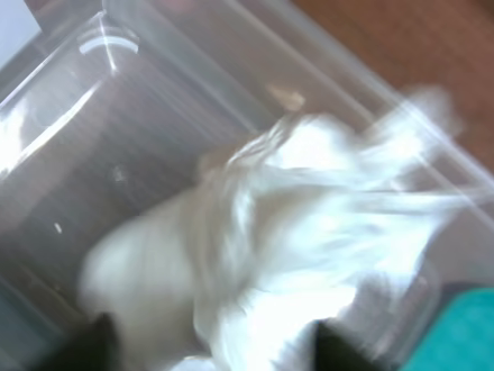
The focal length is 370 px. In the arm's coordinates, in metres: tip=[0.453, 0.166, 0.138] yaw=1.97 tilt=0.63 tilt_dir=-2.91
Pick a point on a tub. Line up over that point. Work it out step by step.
Tub: at (20, 134)
Going straight down, the gripper lands at: (183, 291)
Gap right in the picture ≈ -0.106 m
Gap up in the picture ≈ 0.098 m
Picture right, in the arm's axes = (cos(yaw), sin(yaw)) = (cos(1.97), sin(1.97)) = (-0.389, 0.921)
Picture up, in the arm's axes = (-sin(yaw), cos(yaw)) = (-0.921, -0.389)
Move = gap right · picture right + gap up · picture up = -0.106 · (-0.389, 0.921) + 0.098 · (-0.921, -0.389) = (-0.049, -0.136) m
Target = tip + move = (0.453, 0.166) + (-0.049, -0.136) = (0.404, 0.030) m
Distance to move = √((-0.049)² + (-0.136)²) = 0.145 m
Lined up before moving (within 0.02 m)? 0.145 ≥ 0.02, so no
